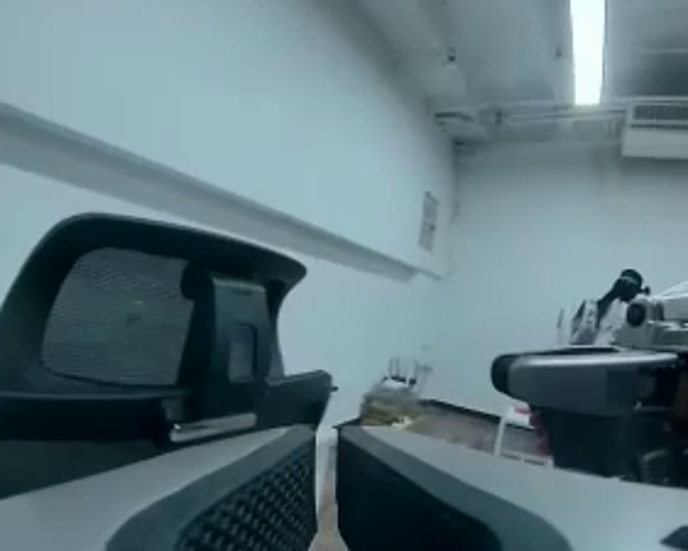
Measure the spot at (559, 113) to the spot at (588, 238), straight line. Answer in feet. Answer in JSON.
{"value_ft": 3.8}

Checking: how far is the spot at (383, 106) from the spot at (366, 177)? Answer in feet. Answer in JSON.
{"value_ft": 1.9}

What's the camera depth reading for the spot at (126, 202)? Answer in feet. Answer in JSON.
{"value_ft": 4.0}

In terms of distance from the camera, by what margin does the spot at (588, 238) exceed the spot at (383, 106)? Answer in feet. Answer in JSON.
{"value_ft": 2.2}

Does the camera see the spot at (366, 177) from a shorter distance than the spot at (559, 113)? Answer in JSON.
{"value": true}

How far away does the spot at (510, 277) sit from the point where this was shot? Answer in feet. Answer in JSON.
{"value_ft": 11.2}

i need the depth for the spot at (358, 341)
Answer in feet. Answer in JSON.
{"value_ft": 8.7}

